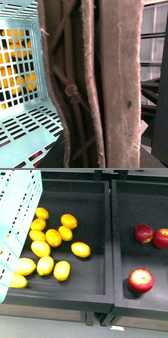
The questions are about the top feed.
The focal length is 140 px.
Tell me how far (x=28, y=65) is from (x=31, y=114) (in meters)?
0.118

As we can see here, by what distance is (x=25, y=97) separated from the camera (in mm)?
350

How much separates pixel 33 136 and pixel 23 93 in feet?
0.406

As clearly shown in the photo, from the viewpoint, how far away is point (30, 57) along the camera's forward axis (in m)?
0.338

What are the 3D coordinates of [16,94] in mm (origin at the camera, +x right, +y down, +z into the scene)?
(-163, 26, 330)

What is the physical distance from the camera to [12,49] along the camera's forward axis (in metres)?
0.303

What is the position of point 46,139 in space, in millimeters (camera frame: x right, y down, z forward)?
(-70, 103, 255)

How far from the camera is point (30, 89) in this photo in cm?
35.3

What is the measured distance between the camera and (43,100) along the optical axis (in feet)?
1.237

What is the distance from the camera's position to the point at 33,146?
0.789 ft

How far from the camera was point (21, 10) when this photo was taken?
239 millimetres

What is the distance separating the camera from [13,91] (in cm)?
32.2

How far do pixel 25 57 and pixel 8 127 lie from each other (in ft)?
0.528

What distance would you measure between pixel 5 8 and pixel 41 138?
23.4cm

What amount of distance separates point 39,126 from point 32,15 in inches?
8.88

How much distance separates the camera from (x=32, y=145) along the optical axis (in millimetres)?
244

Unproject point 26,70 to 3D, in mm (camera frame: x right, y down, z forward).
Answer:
(-141, -32, 338)

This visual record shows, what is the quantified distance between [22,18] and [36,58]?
0.096 meters
